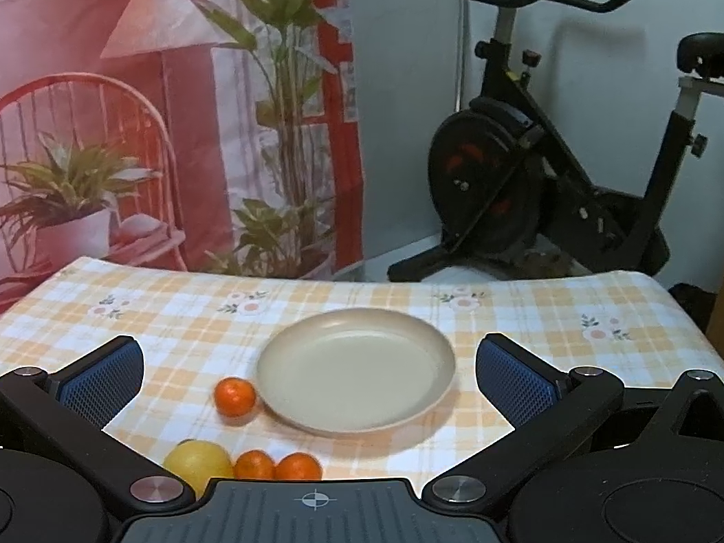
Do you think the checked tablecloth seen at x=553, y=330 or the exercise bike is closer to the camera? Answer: the checked tablecloth
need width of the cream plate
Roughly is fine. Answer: approximately 20 cm
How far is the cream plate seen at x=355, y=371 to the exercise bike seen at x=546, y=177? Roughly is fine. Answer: approximately 108 cm
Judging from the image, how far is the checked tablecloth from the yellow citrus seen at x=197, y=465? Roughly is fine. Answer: approximately 41 cm
